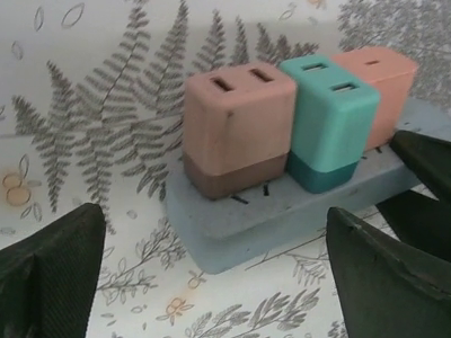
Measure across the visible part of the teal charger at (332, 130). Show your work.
Physical size ≈ 5.5 cm
Endpoints: (327, 57), (337, 185)
Size in pixels = √((337 − 327)² + (185 − 57)²) = 128 px
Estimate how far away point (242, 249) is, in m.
0.181
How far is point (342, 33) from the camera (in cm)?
25.1
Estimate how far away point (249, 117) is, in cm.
16.6
